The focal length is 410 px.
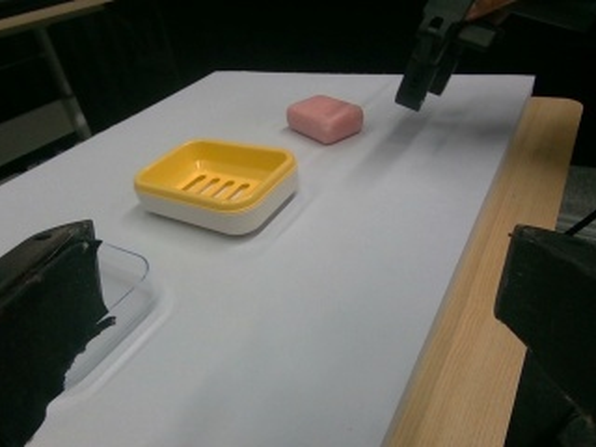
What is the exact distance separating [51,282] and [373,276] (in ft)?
0.73

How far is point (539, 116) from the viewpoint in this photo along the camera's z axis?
44.1 cm

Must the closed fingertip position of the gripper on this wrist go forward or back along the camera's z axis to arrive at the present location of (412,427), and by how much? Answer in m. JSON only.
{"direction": "forward", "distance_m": 0.079}

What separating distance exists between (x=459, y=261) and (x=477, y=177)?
0.357 feet

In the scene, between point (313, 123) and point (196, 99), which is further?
point (196, 99)

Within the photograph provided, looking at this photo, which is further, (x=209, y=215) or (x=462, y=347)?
(x=209, y=215)

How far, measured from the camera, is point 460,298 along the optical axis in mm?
252

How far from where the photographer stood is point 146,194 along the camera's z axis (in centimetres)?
33.8

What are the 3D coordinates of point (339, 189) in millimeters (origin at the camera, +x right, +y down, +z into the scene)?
(36, -30, 362)

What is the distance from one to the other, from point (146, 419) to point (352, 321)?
126 millimetres

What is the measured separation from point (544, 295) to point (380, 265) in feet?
0.65

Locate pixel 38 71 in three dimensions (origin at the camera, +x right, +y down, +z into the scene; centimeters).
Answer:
(-116.2, -68.1, 169.9)

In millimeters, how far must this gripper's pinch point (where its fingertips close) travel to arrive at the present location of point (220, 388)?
135

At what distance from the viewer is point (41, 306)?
6.6 cm

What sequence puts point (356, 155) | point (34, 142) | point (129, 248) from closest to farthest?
point (129, 248) < point (356, 155) < point (34, 142)

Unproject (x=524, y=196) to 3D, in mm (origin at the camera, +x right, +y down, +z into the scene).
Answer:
(175, -21, 331)

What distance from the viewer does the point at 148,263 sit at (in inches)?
11.53

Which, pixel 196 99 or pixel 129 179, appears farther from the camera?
pixel 196 99

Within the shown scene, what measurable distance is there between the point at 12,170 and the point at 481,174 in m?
2.07

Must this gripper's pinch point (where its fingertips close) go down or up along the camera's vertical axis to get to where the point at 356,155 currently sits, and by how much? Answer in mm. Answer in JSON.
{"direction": "up", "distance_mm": 75}

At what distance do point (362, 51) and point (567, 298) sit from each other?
1.09 metres

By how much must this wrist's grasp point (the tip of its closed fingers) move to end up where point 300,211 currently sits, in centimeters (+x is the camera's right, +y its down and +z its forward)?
(0.3, -1.8, 22.6)

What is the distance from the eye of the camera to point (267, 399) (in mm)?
206

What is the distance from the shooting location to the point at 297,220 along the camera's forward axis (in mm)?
331

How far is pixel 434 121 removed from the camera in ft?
1.47

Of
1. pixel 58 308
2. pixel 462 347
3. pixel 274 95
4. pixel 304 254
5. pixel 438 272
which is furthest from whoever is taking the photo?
pixel 274 95

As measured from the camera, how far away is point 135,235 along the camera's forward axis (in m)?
0.34
